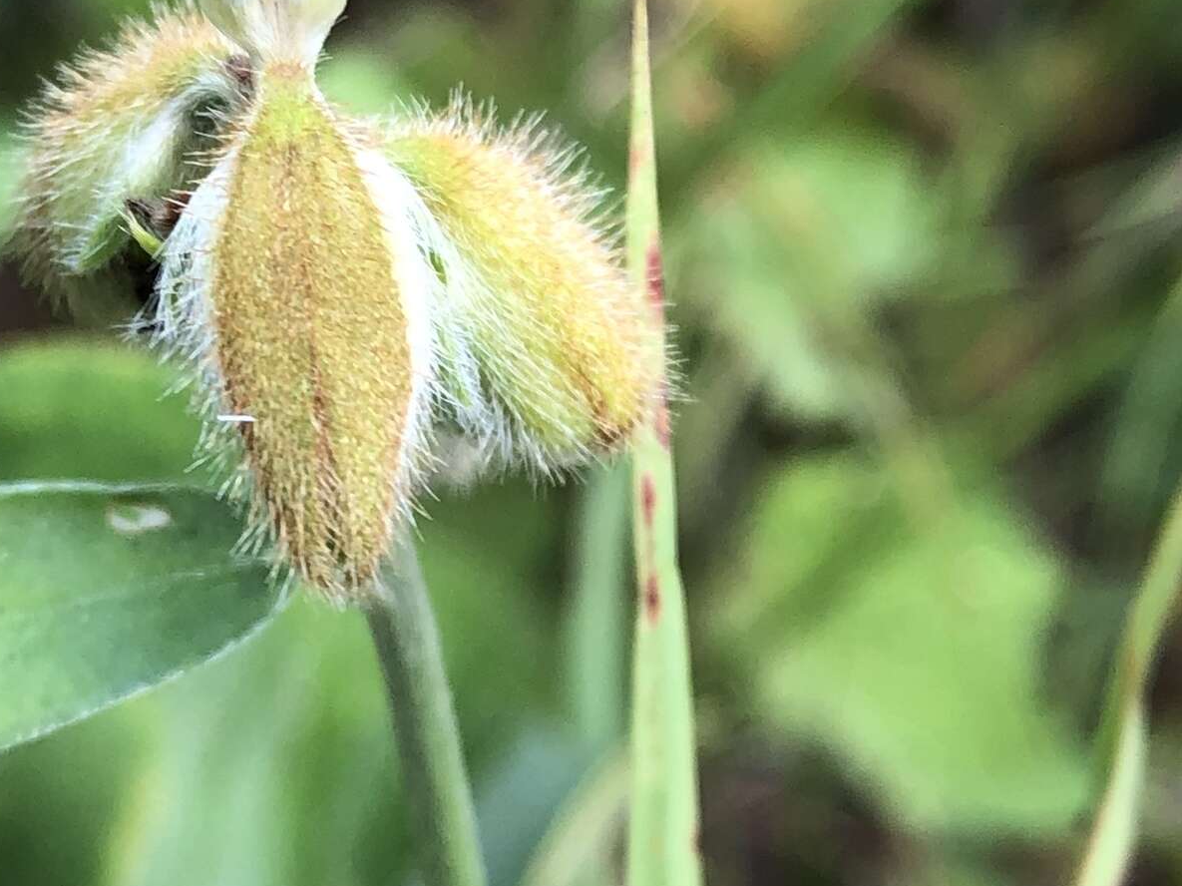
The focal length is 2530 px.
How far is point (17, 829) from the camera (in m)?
0.157
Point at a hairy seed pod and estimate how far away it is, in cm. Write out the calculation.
Position in the image: (308, 329)
Opposite edges: (271, 64), (345, 599)
Apparent size = √((345 − 271)² + (599 − 64)²) = 540 px
Actual size ≈ 1.9 cm
Depth = focal length × actual size ÷ apparent size = 2530 × 1.9 ÷ 540 = 8.9 cm
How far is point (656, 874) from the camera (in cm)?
11.0
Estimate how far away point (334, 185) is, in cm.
8.6
